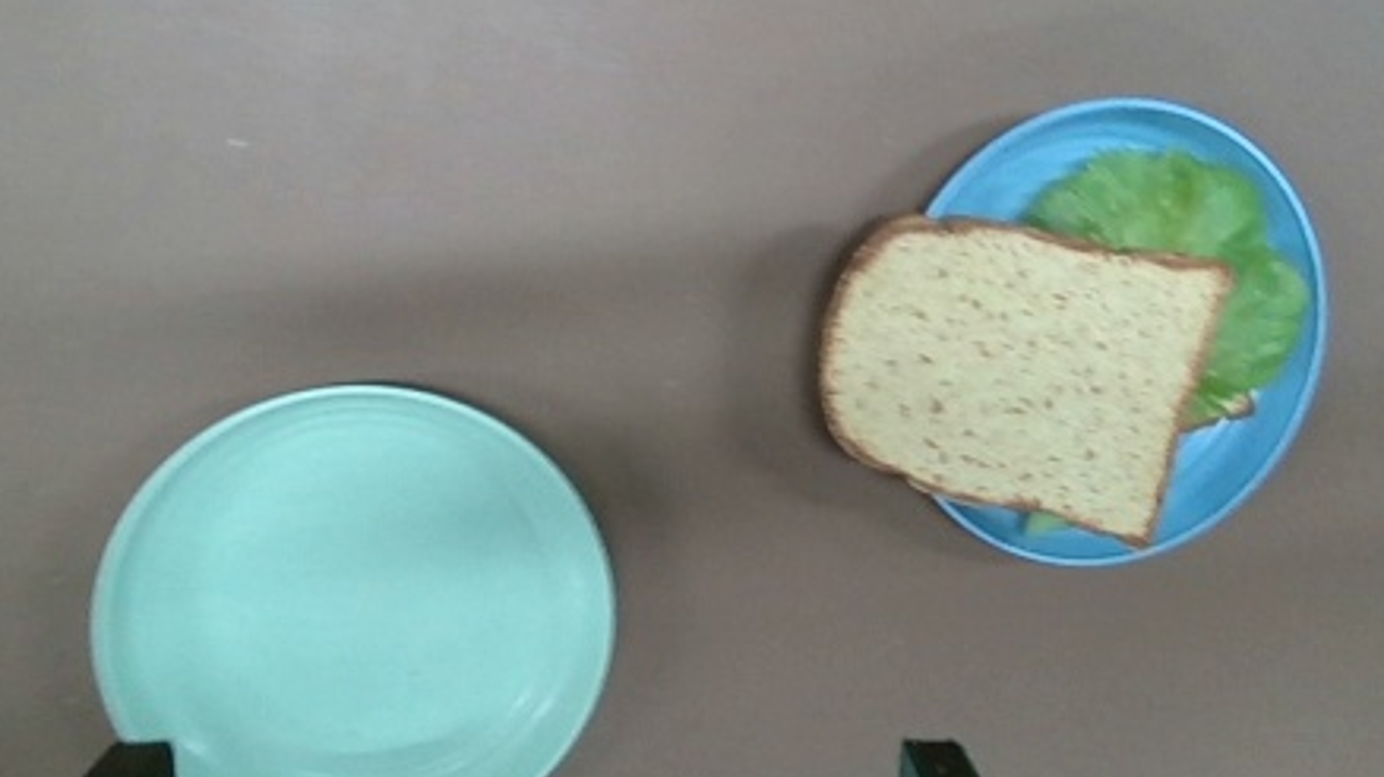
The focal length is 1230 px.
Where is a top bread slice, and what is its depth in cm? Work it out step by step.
Location: (1006, 367)
Opposite edges: (830, 314), (1185, 406)
Size in the image = √((1185 − 830)² + (406 − 314)²) = 367 px
Physical size ≈ 14.1 cm
Depth = focal length × physical size / size in the image = 1230 × 14.1 / 367 = 47.3 cm
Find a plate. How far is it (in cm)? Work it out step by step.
Location: (352, 604)
Opposite edges: (93, 622), (611, 622)
Size in the image = 611 − 93 = 518 px
Physical size ≈ 20.2 cm
Depth = focal length × physical size / size in the image = 1230 × 20.2 / 518 = 48.0 cm
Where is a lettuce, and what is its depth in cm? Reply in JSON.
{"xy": [1173, 203], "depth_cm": 50.4}
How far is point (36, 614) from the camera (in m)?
0.49
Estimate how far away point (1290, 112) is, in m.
0.53
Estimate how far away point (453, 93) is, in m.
0.48
